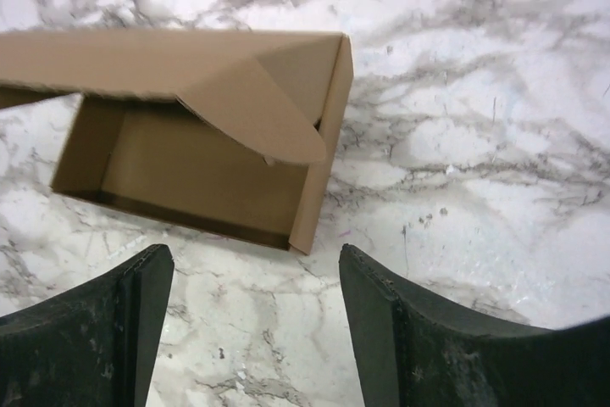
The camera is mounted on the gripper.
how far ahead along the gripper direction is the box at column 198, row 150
Estimated 21.5 centimetres.
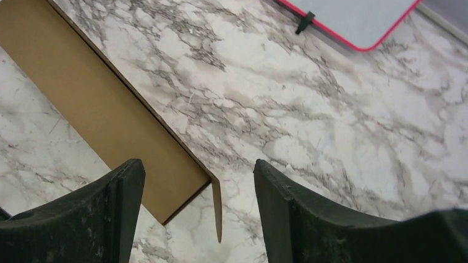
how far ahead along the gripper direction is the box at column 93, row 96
Estimated 9.7 centimetres.
